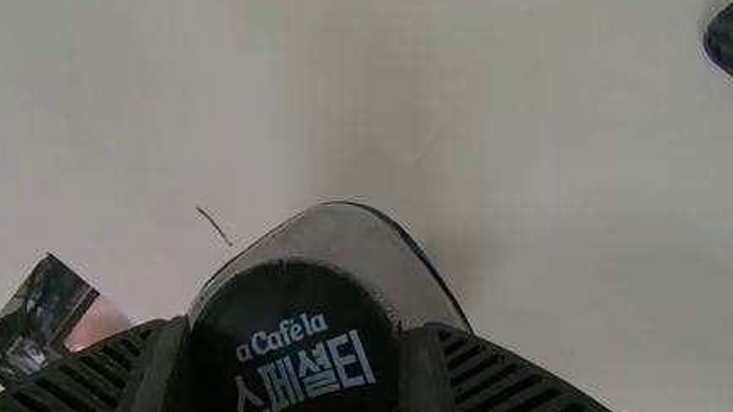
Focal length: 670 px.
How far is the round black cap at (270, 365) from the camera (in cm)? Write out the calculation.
True size: about 3.5 cm
Endpoints: (195, 365), (396, 365)
Apparent size = 396 - 195 = 201 px
Distance = focal length * true size / apparent size = 670 * 3.5 / 201 = 11.7 cm
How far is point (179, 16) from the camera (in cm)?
28.6
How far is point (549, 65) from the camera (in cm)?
27.5
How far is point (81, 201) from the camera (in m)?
0.288
